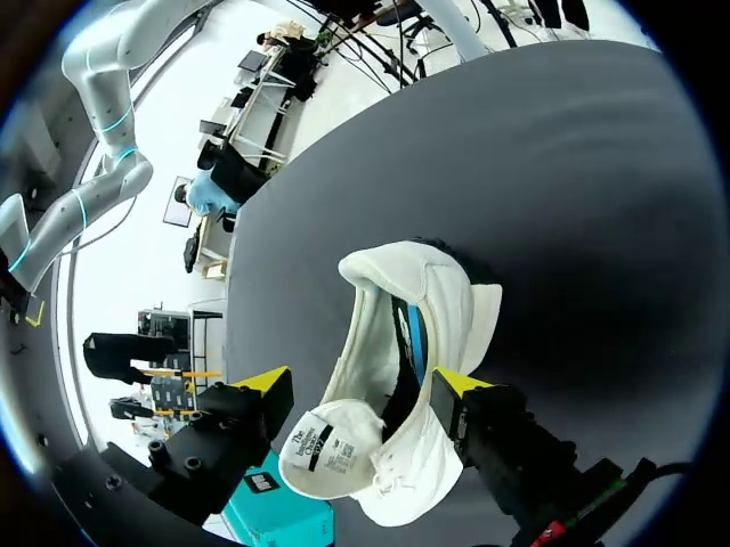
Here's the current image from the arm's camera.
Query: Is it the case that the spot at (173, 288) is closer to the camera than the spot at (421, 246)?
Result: no
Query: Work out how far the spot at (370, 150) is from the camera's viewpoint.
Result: 31.2 centimeters
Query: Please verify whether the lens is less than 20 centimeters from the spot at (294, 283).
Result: no
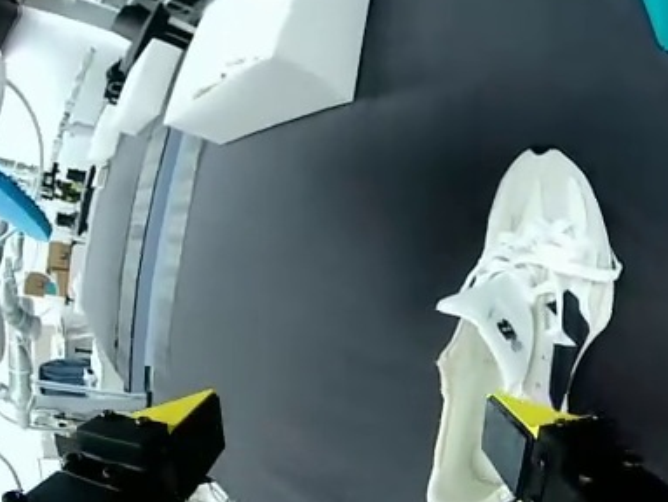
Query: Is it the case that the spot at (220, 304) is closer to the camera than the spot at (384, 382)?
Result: no
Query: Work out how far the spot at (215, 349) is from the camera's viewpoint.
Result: 62.6 centimeters
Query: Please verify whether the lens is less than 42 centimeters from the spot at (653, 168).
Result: yes
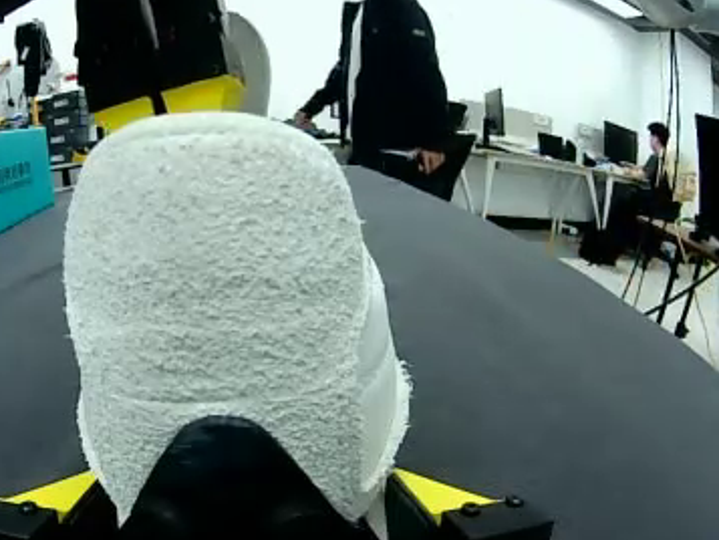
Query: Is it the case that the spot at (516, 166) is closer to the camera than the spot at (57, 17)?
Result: no
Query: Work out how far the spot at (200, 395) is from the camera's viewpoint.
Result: 6.3 centimeters
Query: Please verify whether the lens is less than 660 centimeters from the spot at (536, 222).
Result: yes
